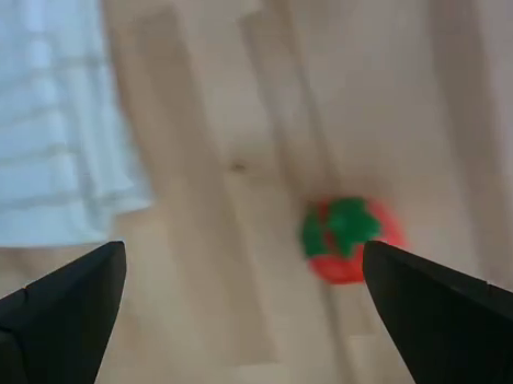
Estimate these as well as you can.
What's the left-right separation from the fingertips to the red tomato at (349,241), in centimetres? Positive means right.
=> 4.5
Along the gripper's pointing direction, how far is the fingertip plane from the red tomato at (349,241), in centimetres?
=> 4.2
